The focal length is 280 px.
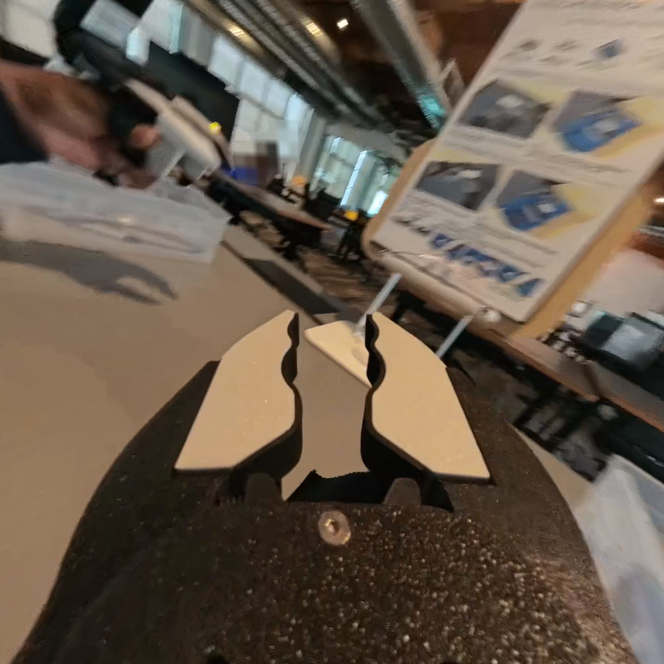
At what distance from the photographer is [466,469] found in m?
0.06

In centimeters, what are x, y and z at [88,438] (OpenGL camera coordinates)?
(-17.2, -7.5, -19.6)

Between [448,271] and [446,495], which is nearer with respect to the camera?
[446,495]

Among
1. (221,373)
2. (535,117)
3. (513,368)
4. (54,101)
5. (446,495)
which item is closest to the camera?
(446,495)

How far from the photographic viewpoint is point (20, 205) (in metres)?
0.34

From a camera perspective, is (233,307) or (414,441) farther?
(233,307)

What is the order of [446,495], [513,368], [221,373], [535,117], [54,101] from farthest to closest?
[513,368] > [535,117] > [54,101] > [221,373] > [446,495]

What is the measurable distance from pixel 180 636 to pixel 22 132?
15.89 inches

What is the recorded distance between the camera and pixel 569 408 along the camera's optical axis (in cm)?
200.3

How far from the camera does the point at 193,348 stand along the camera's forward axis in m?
0.32

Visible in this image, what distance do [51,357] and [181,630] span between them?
29.6 cm

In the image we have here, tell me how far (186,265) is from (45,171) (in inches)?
7.93

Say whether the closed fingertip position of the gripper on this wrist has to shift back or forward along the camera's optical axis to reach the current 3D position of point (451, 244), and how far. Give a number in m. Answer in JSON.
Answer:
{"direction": "forward", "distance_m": 0.301}

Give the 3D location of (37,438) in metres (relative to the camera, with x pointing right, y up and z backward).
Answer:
(-0.194, -0.070, -0.184)

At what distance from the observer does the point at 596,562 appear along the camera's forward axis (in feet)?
0.75

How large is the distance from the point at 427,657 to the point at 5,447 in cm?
25.6

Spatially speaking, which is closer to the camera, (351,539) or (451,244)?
(351,539)

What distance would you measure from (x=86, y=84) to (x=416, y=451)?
0.39m

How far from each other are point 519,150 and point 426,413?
1.677 feet

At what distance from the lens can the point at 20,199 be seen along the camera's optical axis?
1.112 ft

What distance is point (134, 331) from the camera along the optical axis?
1.003ft

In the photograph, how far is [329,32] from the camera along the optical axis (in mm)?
4612

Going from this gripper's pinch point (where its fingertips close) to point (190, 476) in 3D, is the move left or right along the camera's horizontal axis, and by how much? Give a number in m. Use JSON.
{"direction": "left", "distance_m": 0.032}

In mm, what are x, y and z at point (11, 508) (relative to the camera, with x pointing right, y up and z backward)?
(-174, -96, -151)

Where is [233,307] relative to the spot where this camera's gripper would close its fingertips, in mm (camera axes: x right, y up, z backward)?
(-156, 31, -298)

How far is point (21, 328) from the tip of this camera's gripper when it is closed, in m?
0.30

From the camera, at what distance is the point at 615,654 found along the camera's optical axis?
0.04 metres
